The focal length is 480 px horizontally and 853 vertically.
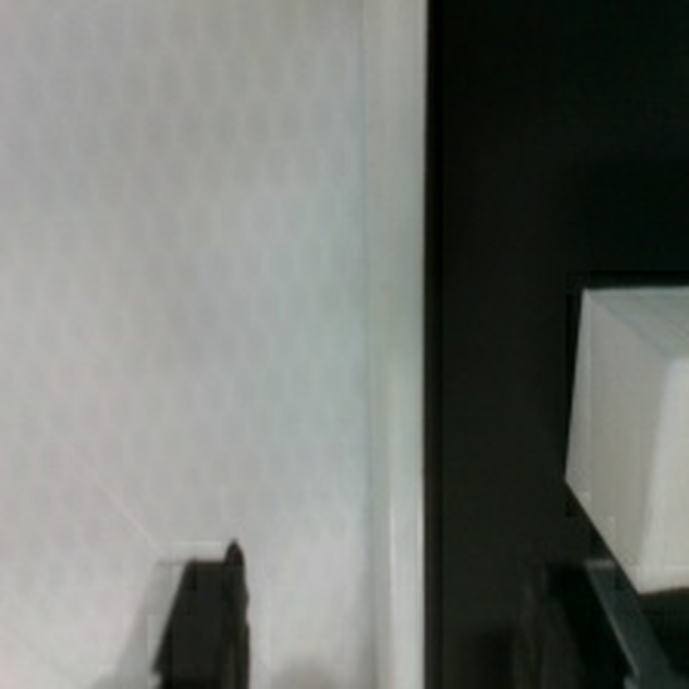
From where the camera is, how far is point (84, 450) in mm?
112

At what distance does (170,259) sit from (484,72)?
0.074m

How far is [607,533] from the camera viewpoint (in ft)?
0.378

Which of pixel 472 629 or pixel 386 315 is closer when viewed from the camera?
pixel 386 315

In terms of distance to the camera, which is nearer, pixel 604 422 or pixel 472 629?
pixel 604 422

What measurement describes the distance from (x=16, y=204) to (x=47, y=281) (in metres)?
0.010

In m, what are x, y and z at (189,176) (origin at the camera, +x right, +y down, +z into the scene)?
(-0.034, -0.019, 0.103)

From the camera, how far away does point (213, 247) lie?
10.7 centimetres

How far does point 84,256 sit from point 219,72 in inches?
1.44

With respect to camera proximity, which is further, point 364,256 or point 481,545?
point 481,545

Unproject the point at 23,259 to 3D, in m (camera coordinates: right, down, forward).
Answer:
(-0.069, -0.009, 0.102)

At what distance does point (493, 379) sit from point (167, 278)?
8.0cm

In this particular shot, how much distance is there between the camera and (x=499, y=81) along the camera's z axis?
11.2 centimetres

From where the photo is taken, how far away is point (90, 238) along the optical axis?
0.103 meters

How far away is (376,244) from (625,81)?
0.063 meters

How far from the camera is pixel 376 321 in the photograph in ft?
0.374

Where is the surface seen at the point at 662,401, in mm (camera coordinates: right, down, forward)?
(63, 7, 98)

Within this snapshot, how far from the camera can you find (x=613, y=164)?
0.390 feet

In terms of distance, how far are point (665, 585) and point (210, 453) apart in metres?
0.103

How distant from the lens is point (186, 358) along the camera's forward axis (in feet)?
0.362

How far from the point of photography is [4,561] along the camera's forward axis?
11.5cm
